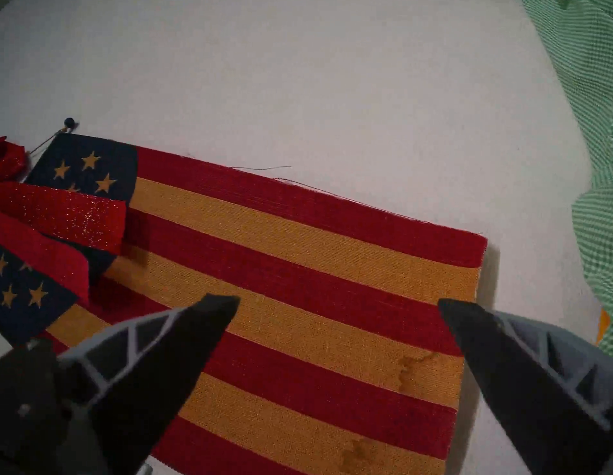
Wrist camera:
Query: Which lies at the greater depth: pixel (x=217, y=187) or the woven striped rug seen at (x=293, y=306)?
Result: pixel (x=217, y=187)
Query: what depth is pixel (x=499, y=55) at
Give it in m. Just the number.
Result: 0.497
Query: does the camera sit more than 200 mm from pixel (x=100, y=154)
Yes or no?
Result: Yes.
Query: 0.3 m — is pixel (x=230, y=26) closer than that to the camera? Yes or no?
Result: No.
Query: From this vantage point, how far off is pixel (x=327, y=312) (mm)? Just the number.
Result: 349
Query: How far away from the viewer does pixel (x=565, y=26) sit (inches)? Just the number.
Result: 17.1
